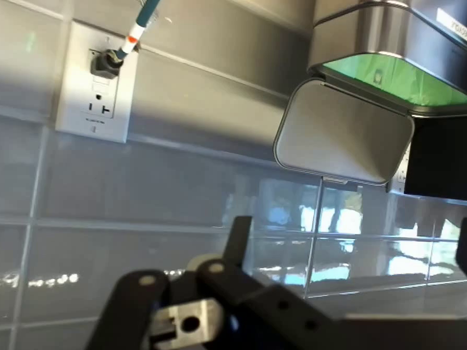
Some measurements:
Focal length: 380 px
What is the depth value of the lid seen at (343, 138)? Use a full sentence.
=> In camera coordinates, the lid seen at (343, 138) has a depth of 19.9 inches.
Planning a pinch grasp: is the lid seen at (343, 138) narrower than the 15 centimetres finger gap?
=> yep
